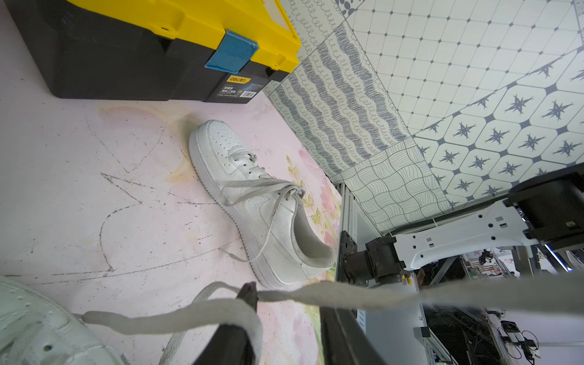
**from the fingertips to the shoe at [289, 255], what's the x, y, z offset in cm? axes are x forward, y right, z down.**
(18.9, 0.1, 5.0)

